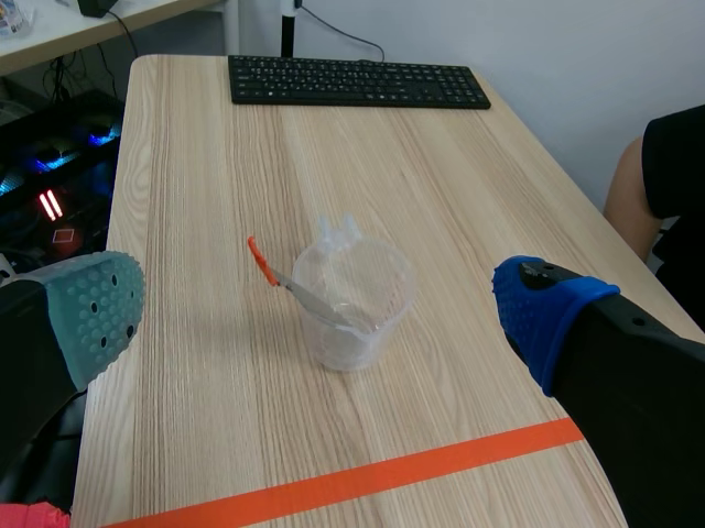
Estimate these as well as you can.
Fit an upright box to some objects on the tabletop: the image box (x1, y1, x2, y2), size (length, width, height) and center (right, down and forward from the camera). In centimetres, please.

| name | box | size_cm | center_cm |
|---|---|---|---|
| clear plastic cup | [292, 215, 415, 371] | [9.8, 9.4, 8.1] | [-0.7, 3.4, 36.6] |

